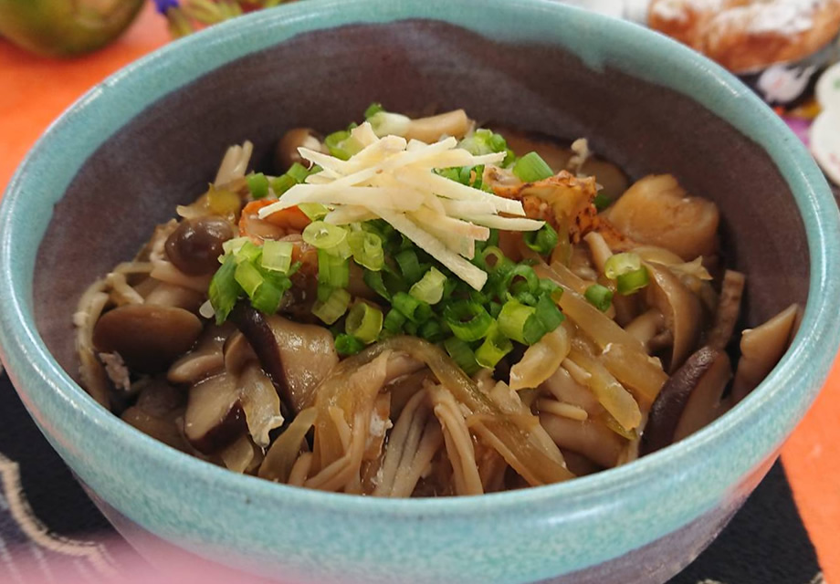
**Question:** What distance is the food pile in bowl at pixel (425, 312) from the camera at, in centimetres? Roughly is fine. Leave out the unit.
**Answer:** 21

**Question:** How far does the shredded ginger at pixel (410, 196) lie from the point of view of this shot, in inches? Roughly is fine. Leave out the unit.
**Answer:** 8

